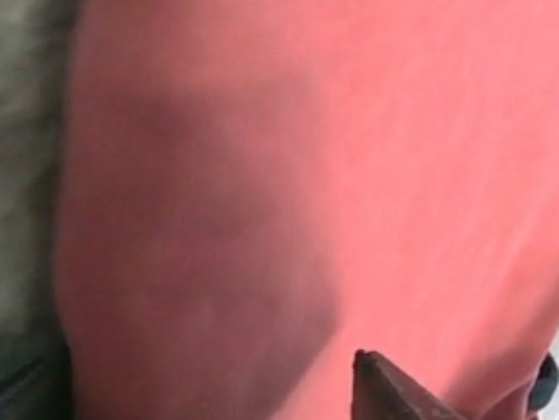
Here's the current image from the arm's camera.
camera to the surface at (x=214, y=316) longer than camera to the surface at (x=348, y=167)?
(A) Yes (B) No
Answer: (B)
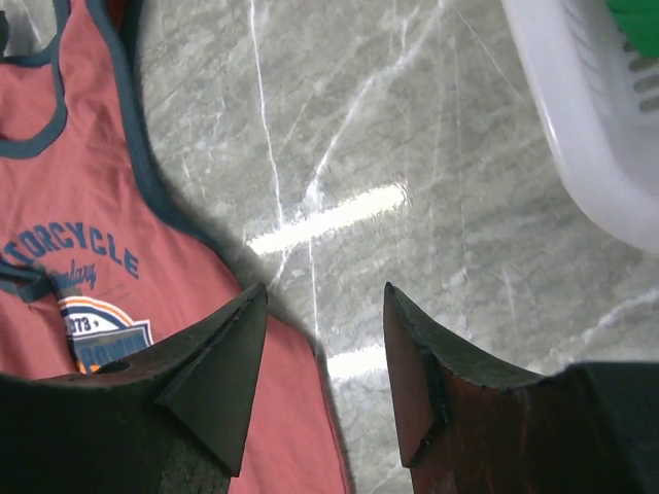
camera to the surface at (x=558, y=65) longer than camera to the surface at (x=166, y=209)?
(A) Yes (B) No
Answer: (B)
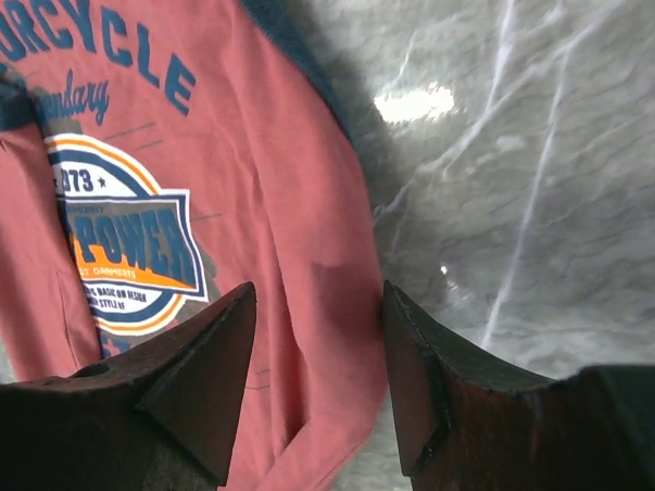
camera to the surface at (x=538, y=264) longer than camera to the surface at (x=282, y=481)?
(A) Yes (B) No
Answer: (B)
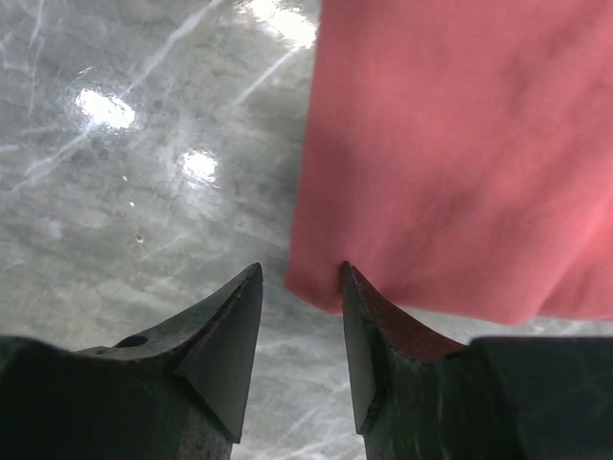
camera to the surface at (x=541, y=316) longer than camera to the surface at (x=550, y=389)?
(A) Yes (B) No
Answer: (A)
